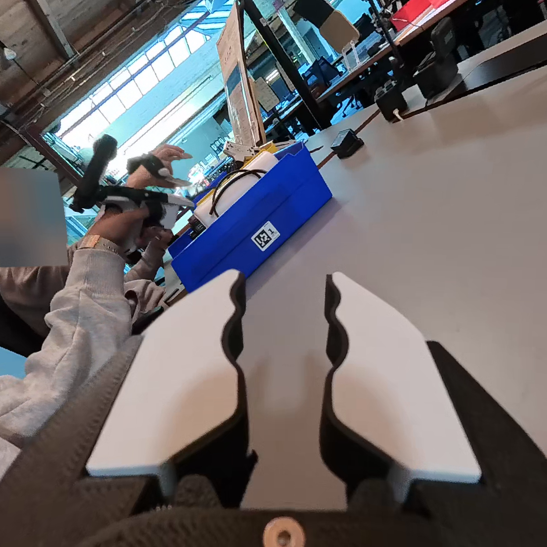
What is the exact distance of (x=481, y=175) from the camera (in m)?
0.332

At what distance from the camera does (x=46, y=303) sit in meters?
1.063

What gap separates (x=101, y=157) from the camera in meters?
0.580

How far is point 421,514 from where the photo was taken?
0.058 metres

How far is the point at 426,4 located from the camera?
2270 mm

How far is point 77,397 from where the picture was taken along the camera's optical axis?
76 mm

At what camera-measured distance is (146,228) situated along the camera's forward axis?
619mm

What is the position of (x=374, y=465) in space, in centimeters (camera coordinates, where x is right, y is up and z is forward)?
(1.9, -3.7, 6.4)

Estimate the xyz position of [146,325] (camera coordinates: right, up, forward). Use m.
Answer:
(-0.375, -0.159, 1.052)

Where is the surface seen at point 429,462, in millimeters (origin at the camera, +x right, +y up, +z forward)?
(29, -35, 62)

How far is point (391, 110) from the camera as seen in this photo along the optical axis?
0.721 metres

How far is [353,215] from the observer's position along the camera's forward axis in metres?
0.473
